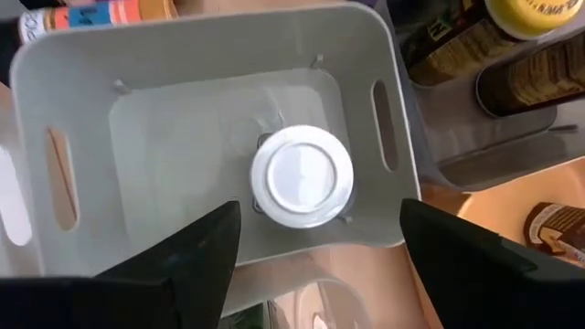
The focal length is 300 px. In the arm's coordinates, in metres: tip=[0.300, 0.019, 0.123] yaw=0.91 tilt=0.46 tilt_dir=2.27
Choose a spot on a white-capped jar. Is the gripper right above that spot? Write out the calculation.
White-capped jar: pixel (302, 178)
Spot straight below the gripper: (309, 210)
Offset right in the picture ≈ -0.003 m
Offset up in the picture ≈ 0.013 m
Picture right, in the arm's axes = (cos(yaw), sin(yaw)) = (cos(0.91), sin(0.91)) = (0.614, 0.790)
Picture up, in the arm's axes = (-sin(yaw), cos(yaw)) = (-0.790, 0.614)
Move = offset right × picture right + offset up × picture up = -0.003 × (0.614, 0.790) + 0.013 × (-0.790, 0.614) = (-0.012, 0.006) m
Goal = tip + move = (0.300, 0.019) + (-0.012, 0.006) = (0.288, 0.025) m
Length of the move = √((-0.012)² + 0.006²) = 0.013 m
Lined up (within 0.02 m)? 0.013 < 0.02, so yes
